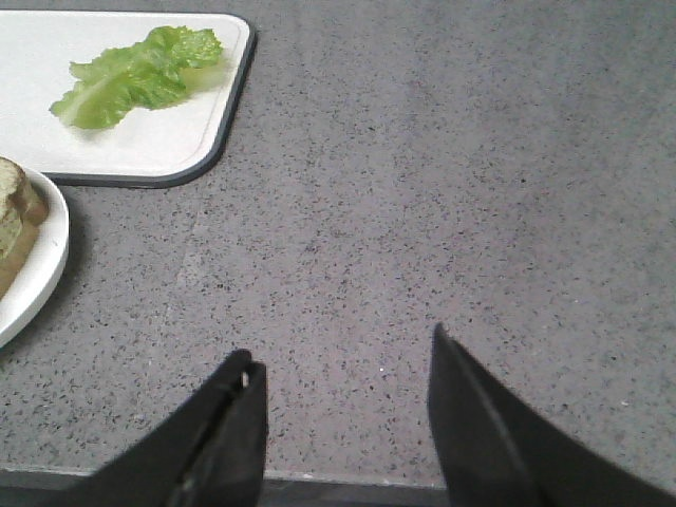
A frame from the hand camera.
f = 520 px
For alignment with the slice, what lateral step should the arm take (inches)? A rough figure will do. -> left by 8 inches
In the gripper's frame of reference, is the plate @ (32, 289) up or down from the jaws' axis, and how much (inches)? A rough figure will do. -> down by 3 inches
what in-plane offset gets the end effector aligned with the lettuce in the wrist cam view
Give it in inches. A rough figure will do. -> left by 7 inches, up by 2 inches
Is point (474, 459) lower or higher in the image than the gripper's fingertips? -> lower
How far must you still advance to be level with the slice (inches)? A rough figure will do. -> roughly 9 inches
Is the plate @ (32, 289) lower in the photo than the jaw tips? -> no
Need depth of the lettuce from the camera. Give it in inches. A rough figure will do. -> roughly 18 inches
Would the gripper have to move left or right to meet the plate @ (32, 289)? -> left
